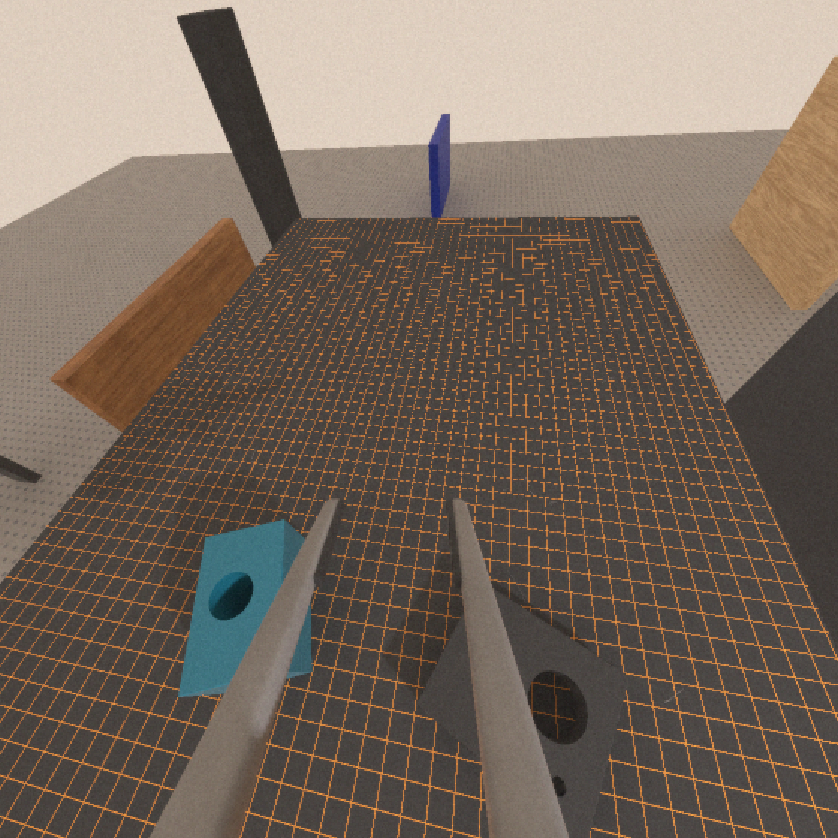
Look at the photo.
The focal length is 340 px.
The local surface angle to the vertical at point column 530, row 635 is 90 degrees.
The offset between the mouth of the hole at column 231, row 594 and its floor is 1.5 inches.
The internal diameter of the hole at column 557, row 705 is 1.1 inches.
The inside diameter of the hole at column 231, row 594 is 0.9 inches.
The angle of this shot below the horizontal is 53 degrees.
